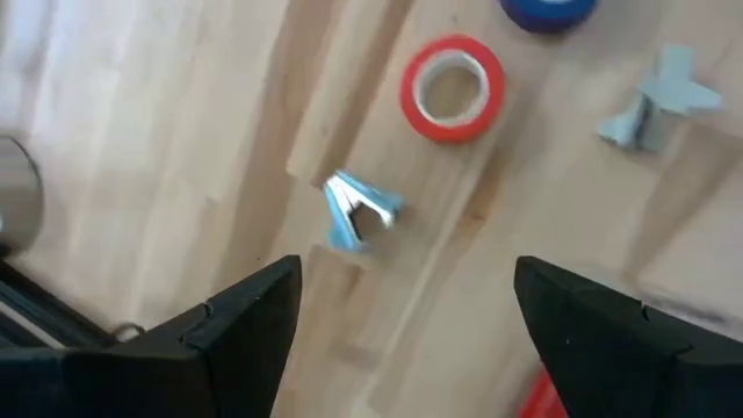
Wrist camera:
> Cutting away the image from the bottom up, is the red tape roll gone before the light blue staple remover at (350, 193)?
No
> Reading the image line by line, starting at the top like a page of text, which of the red tape roll or the light blue staple remover comes later?
The light blue staple remover
